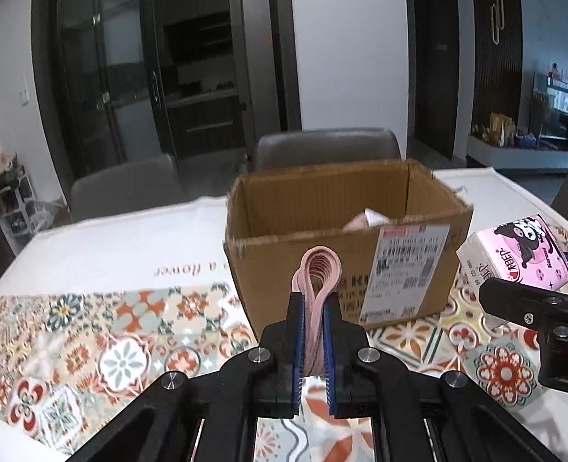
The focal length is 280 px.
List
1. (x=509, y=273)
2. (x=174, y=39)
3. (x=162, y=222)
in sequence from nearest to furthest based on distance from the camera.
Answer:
(x=509, y=273), (x=162, y=222), (x=174, y=39)

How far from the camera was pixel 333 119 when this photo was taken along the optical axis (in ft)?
4.409

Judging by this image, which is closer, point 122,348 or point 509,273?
point 509,273

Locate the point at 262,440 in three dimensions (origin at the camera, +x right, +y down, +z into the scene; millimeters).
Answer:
(-26, 197, 215)

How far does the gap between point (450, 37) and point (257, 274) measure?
309.1cm

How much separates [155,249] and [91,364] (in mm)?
263

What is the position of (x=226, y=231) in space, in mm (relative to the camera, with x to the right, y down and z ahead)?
(-50, 0, 243)

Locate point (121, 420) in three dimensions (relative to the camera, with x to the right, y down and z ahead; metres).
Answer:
(-0.041, 0.045, 0.049)

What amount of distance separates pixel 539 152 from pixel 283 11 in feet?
8.232

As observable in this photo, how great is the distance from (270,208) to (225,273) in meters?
0.135

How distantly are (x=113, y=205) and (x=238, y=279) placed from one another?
2.010ft

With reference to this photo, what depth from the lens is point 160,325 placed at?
0.351 m

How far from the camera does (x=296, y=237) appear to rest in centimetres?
22.4

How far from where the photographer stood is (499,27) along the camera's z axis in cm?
143.1

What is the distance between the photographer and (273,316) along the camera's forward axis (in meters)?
0.274

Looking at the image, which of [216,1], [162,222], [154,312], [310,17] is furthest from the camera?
[216,1]

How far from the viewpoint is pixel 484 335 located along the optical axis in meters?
0.261

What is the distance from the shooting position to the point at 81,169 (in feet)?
4.875

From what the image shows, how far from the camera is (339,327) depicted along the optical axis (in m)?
0.089

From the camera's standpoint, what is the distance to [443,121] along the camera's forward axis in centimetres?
256.4

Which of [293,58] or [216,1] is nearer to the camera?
[293,58]

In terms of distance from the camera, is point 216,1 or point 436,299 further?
point 216,1

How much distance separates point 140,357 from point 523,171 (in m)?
2.987
